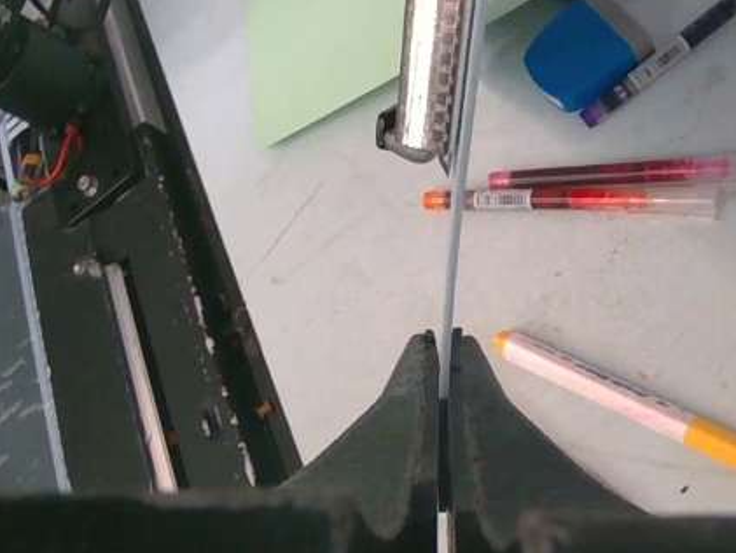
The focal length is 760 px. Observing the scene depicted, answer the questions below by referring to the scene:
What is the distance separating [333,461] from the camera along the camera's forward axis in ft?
0.286

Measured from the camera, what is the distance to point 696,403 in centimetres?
29.5

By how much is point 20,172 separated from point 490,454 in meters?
0.564

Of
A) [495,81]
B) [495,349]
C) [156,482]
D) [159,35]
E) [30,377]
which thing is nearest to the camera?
[495,349]

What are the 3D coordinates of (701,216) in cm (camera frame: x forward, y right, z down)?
(31.1, 14.4, -2.6)

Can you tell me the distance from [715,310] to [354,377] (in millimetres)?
176

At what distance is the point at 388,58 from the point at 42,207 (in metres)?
0.274

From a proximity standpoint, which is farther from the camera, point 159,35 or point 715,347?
point 159,35

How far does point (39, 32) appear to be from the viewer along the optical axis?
507 millimetres

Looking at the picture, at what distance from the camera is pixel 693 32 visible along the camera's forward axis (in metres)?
0.330

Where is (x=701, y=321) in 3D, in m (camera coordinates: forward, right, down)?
(0.302, 0.140, 0.019)

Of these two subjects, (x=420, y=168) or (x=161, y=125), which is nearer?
(x=420, y=168)

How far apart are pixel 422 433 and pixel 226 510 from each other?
0.061 metres

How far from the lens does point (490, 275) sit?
0.359 m

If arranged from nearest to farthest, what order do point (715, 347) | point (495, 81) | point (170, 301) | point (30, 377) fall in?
point (715, 347) → point (495, 81) → point (170, 301) → point (30, 377)

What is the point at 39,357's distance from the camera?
0.506 metres

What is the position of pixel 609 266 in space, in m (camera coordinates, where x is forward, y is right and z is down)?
(0.329, 0.108, -0.004)

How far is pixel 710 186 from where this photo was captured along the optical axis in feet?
1.016

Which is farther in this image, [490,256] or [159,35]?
[159,35]

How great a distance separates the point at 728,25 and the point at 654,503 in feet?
0.711

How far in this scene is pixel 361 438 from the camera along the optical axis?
93 millimetres

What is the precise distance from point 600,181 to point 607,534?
324mm

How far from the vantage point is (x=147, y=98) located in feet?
1.758
